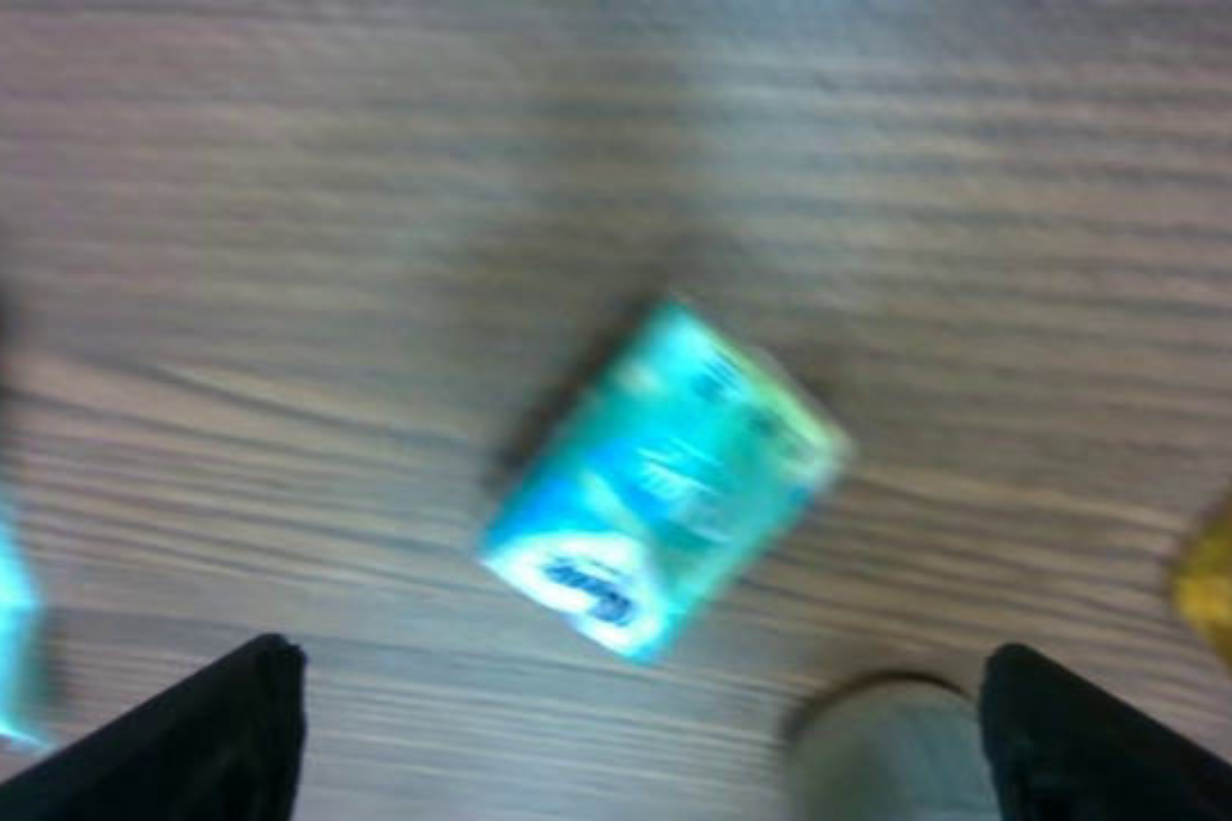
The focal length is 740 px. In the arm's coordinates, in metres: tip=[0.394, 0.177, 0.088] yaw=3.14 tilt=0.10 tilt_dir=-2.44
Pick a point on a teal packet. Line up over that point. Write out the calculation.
Teal packet: pixel (696, 452)
Going straight down, the gripper lands at: (639, 469)
Gap right in the image ~ 0.012 m
Gap up in the image ~ 0.003 m
Image right, in the arm's axes = (cos(yaw), sin(yaw)) = (cos(3.14), sin(3.14)) = (-1.000, 0.002)
Image up, in the arm's axes = (-sin(yaw), cos(yaw)) = (-0.002, -1.000)
Move = gap right * image right + gap up * image up = 0.012 * (-1.000, 0.002) + 0.003 * (-0.002, -1.000) = (-0.012, -0.003) m
Goal = tip + move = (0.394, 0.177) + (-0.012, -0.003) = (0.382, 0.174) m
Length of the move = sqrt((-0.012)**2 + (-0.003)**2) = 0.012 m
Lined up before moving (within 0.02 m)? 0.012 < 0.02, so yes
